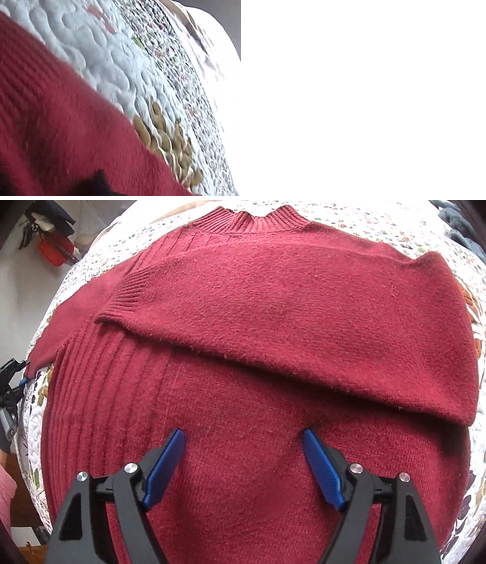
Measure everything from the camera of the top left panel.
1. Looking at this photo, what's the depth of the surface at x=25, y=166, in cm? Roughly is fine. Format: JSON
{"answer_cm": 10}
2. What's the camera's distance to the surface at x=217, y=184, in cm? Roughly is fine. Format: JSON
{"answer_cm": 34}
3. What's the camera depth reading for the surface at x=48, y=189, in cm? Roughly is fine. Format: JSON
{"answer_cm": 10}
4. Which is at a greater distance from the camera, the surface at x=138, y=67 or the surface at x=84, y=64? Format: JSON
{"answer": "surface at x=138, y=67"}
